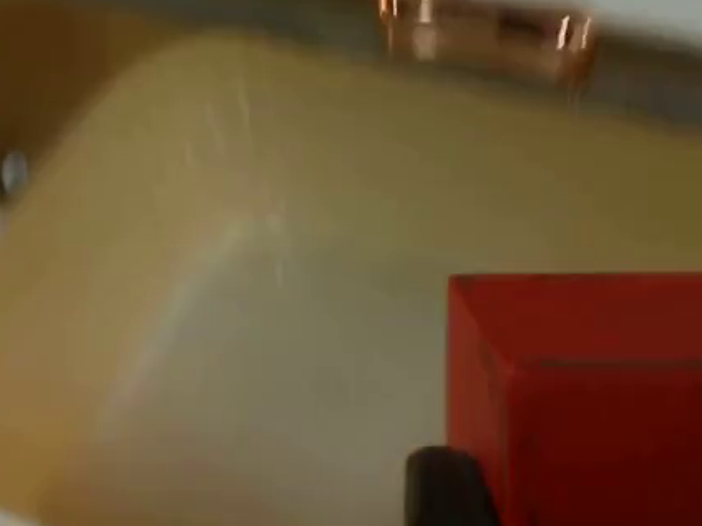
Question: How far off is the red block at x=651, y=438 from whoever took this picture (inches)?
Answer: 4.0 inches

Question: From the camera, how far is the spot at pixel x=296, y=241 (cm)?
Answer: 48.3 centimetres

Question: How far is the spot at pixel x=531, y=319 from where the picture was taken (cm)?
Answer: 12.1 centimetres

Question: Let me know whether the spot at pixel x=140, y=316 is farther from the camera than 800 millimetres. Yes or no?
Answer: no

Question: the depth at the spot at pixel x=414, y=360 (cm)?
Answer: 45.1 centimetres

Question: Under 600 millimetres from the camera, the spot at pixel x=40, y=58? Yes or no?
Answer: yes

